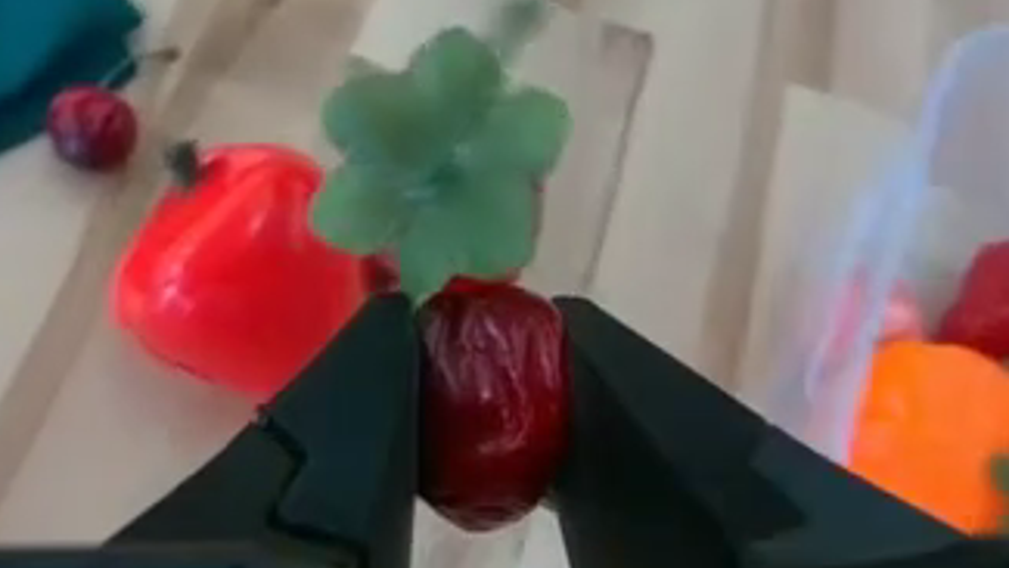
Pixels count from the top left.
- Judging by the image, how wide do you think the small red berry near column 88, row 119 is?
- 22 millimetres.
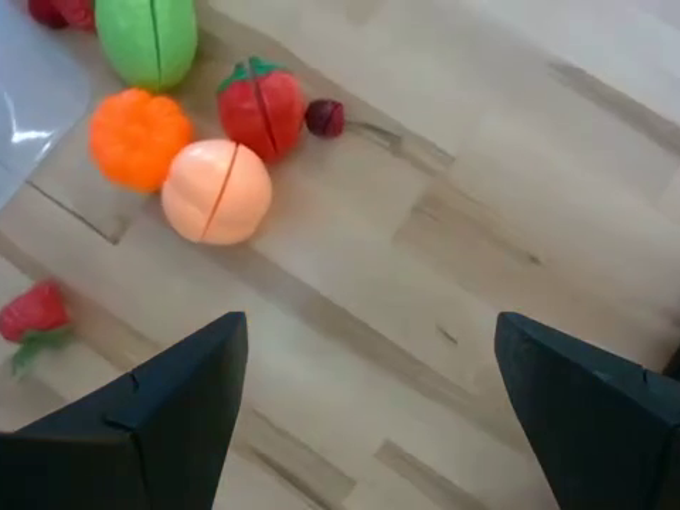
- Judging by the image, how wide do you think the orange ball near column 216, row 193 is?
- 52 millimetres.
